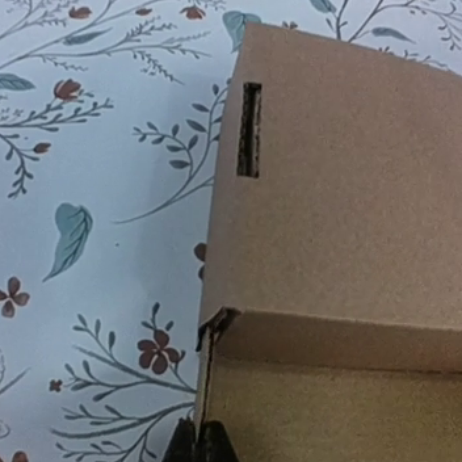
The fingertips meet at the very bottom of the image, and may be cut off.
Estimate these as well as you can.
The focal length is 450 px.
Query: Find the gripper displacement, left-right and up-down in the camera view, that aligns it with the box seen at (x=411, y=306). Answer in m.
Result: right by 0.046 and up by 0.030
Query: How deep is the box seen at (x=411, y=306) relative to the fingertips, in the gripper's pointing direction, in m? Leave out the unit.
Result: 0.011
